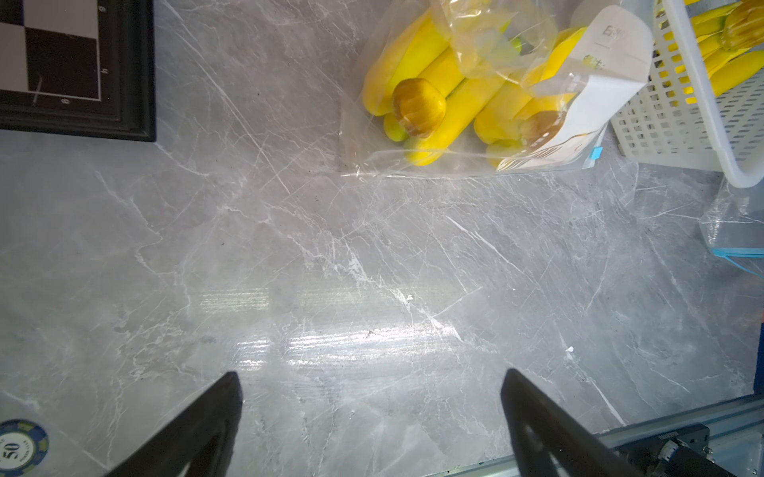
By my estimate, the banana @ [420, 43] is 0.191 meters from the camera.
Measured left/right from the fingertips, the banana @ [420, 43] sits 0.033 meters right.
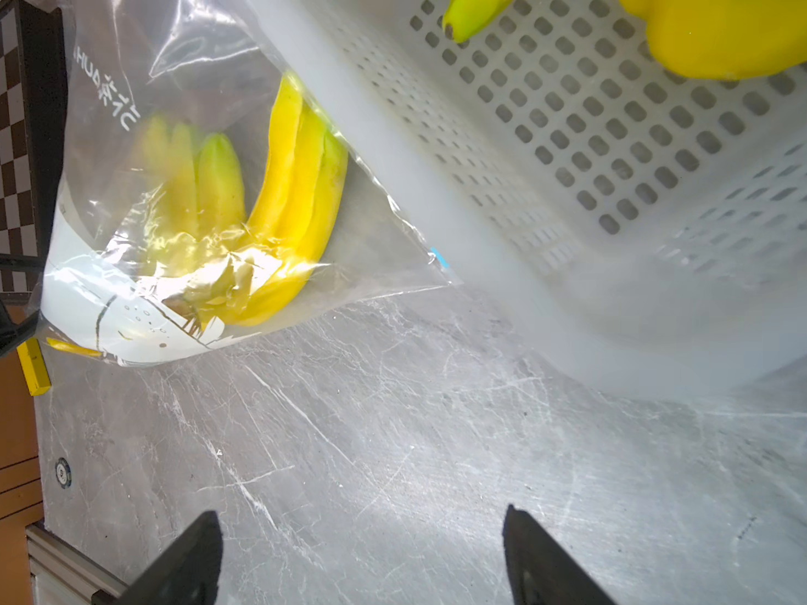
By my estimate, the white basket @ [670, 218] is 0.177 meters from the camera.
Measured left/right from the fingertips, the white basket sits 0.145 meters right.
